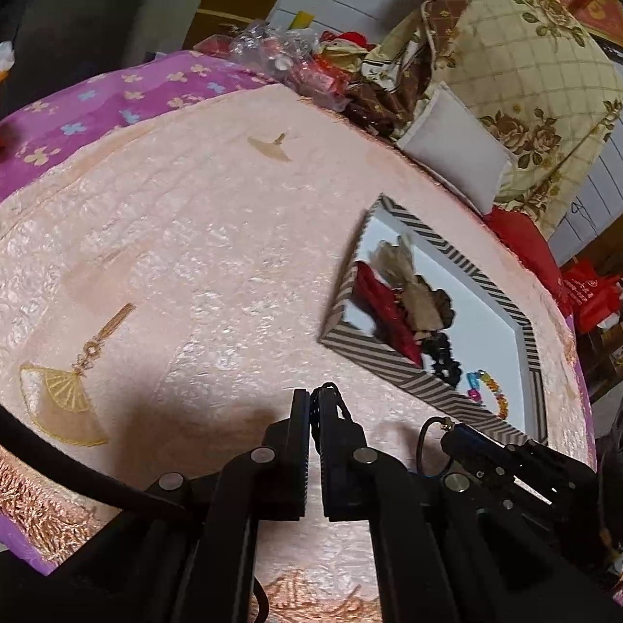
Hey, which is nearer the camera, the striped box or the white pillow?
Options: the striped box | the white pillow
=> the striped box
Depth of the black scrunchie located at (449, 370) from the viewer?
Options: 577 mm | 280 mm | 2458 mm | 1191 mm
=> 280 mm
